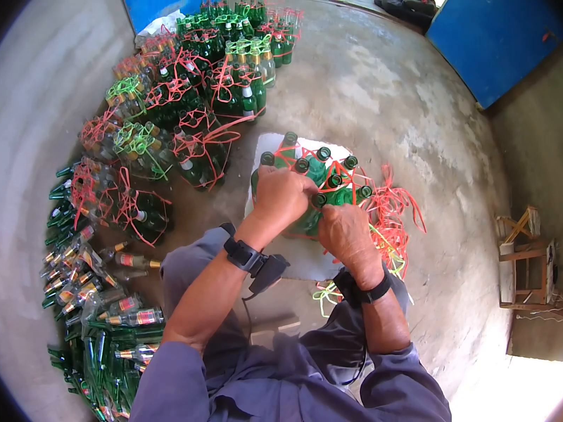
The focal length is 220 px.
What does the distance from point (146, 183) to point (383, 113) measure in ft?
4.325

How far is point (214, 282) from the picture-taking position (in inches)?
11.22

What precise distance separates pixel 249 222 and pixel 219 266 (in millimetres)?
82

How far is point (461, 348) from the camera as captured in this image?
81.3 centimetres

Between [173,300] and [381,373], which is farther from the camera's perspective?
[173,300]

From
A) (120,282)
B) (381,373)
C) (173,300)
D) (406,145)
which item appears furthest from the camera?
(406,145)

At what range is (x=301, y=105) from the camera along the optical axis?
39.32 inches

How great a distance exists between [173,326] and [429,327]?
1187mm

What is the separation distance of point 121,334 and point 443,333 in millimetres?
1585

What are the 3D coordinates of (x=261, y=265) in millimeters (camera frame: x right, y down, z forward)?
(-31, 83, 321)

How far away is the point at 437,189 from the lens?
3.268ft

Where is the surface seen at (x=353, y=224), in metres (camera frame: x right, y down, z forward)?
(0.111, 0.020, 0.322)

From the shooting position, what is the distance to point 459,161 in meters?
1.108

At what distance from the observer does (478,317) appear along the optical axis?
859 mm

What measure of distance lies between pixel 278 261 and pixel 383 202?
2.567 ft

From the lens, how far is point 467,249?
3.096ft

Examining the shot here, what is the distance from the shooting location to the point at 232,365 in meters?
0.366

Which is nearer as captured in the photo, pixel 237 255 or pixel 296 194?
pixel 237 255

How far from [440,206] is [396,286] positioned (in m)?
0.922

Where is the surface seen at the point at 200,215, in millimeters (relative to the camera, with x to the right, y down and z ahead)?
(-332, 17, 845)

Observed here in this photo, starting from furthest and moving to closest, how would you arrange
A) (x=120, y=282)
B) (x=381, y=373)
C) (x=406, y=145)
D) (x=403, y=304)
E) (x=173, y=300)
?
(x=406, y=145) > (x=120, y=282) > (x=403, y=304) > (x=173, y=300) > (x=381, y=373)

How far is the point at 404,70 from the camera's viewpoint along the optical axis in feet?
3.987
